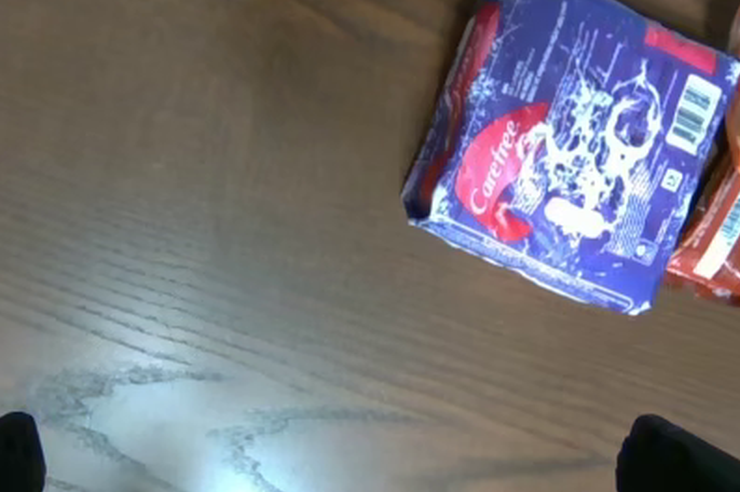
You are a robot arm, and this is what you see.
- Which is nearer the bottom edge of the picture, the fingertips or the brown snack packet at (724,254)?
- The fingertips are nearer the bottom of the picture than the brown snack packet at (724,254).
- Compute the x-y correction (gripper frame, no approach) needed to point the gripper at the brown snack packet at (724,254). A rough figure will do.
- Move 20 cm to the right and 7 cm down.
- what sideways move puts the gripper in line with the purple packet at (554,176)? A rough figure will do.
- 10 cm to the right, roughly.
